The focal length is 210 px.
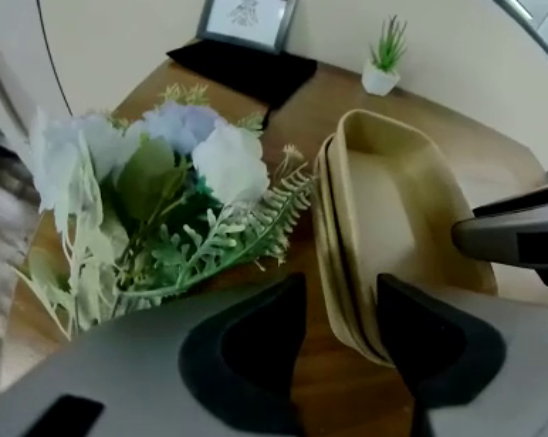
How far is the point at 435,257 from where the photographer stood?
0.130 meters

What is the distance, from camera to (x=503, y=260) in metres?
0.081

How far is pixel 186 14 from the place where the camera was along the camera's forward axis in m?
0.283

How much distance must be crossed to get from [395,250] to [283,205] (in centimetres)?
8.4

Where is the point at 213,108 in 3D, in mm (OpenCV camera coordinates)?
(-75, -122, 232)

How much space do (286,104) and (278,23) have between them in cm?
16.0

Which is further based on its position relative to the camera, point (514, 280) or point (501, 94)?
point (501, 94)

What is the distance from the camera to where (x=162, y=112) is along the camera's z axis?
0.303 ft

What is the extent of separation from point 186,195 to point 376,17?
0.401 m

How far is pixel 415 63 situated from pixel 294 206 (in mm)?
406

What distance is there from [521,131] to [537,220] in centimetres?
66.2

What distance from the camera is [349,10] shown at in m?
0.234

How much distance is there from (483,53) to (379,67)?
0.837 ft

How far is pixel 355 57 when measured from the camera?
0.994ft

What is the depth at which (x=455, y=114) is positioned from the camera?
330mm

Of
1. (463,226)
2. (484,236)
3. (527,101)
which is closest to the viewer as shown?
(484,236)

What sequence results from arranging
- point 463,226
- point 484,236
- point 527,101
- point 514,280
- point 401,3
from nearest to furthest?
point 484,236
point 463,226
point 514,280
point 401,3
point 527,101

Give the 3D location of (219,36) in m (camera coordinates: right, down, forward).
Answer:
(-0.110, -0.285, 0.281)

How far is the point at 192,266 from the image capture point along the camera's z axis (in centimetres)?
9.5

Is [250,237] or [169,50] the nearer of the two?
[250,237]

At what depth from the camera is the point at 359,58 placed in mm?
302

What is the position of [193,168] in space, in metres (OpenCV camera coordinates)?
(-0.036, -0.021, 0.096)

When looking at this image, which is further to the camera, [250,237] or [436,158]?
[436,158]
